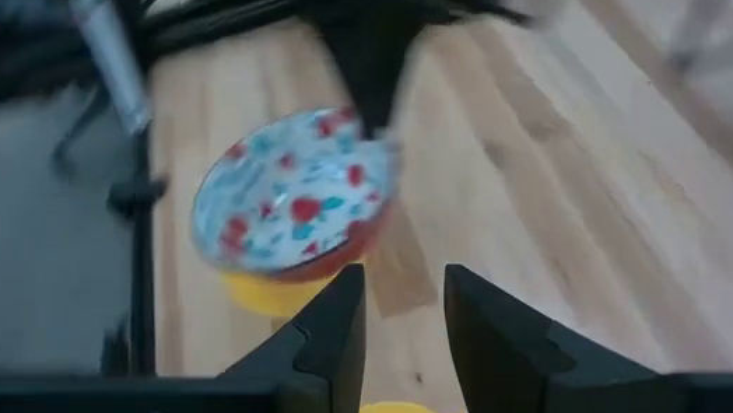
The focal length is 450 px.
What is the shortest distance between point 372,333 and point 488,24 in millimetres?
364

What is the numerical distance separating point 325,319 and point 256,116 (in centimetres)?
43.9

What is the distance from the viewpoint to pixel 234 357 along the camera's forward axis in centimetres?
35.5

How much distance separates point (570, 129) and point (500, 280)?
0.165m

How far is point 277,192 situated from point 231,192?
0.029 metres

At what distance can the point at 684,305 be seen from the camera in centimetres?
32.6

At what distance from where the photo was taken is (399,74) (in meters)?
0.253

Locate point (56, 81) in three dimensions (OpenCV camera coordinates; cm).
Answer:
(-38.5, -15.5, 55.5)

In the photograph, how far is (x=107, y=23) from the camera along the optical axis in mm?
488

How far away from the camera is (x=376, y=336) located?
348 mm

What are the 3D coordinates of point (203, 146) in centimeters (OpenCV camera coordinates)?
(-17.1, -6.3, 47.5)

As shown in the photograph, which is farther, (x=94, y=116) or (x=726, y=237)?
(x=94, y=116)

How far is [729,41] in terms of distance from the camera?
443 millimetres

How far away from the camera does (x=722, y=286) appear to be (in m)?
0.329

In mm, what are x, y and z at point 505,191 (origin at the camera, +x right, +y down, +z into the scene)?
(120, -13, 396)

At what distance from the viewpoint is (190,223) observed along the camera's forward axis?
0.427m

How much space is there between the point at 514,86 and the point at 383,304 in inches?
10.08

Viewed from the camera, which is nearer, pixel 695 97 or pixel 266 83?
pixel 695 97

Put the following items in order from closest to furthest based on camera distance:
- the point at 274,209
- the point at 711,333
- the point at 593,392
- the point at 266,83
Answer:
the point at 593,392, the point at 274,209, the point at 711,333, the point at 266,83

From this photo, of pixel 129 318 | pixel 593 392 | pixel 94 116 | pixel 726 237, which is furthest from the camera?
pixel 94 116

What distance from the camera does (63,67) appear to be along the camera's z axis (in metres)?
0.555

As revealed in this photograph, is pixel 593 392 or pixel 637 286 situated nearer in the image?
pixel 593 392
